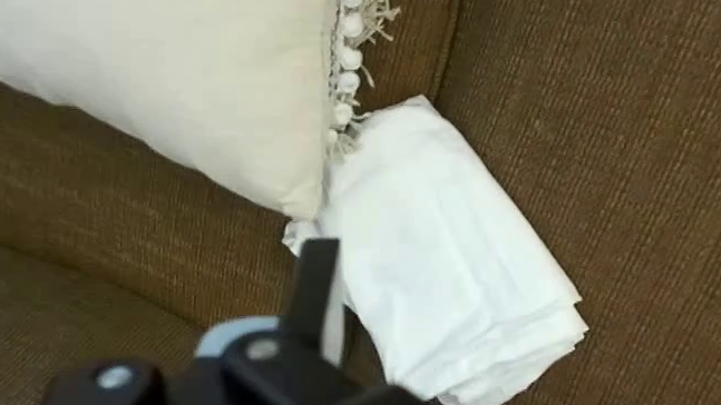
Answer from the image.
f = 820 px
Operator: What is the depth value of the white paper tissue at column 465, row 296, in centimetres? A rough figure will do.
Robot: 53 centimetres from the camera.
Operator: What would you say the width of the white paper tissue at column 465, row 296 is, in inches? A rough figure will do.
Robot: 5 inches, roughly.
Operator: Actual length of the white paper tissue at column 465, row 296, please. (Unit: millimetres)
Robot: I'd put the white paper tissue at column 465, row 296 at 195 millimetres.
